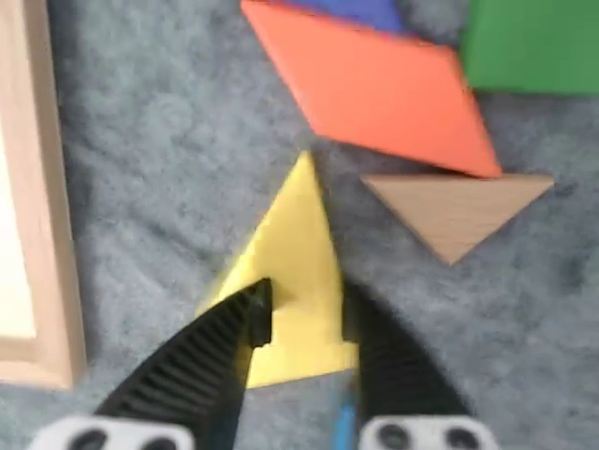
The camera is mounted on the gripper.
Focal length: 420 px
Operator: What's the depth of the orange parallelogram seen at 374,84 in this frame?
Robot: approximately 0.089 m
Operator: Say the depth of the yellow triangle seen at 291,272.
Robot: approximately 0.114 m
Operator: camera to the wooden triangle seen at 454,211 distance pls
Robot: approximately 0.103 m
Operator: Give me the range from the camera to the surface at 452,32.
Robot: approximately 0.093 m
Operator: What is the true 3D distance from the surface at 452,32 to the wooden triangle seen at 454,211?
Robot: approximately 0.040 m
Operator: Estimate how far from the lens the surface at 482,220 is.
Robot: approximately 0.103 m
